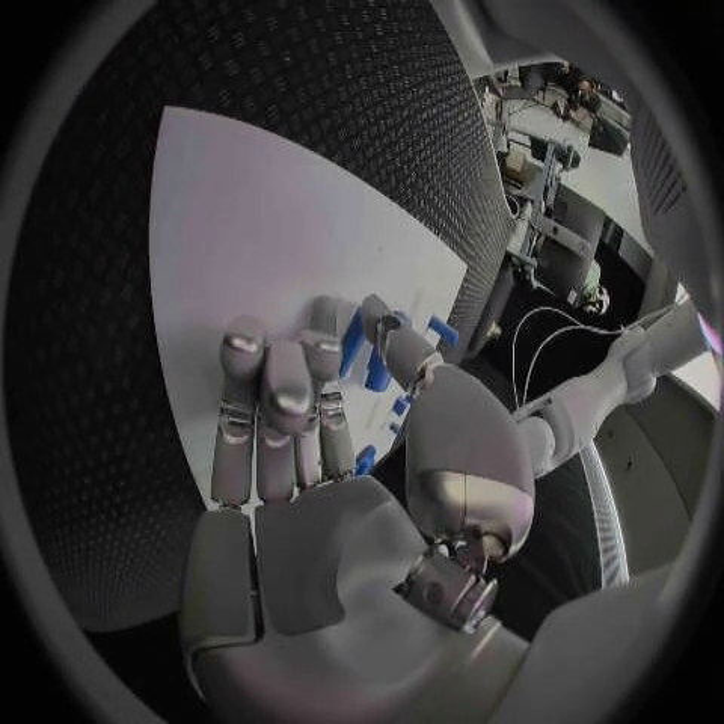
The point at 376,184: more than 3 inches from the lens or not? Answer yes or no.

yes

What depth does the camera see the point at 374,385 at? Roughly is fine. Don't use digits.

seven inches

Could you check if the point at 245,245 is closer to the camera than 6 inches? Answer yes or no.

yes

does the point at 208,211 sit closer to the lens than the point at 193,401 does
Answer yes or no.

yes

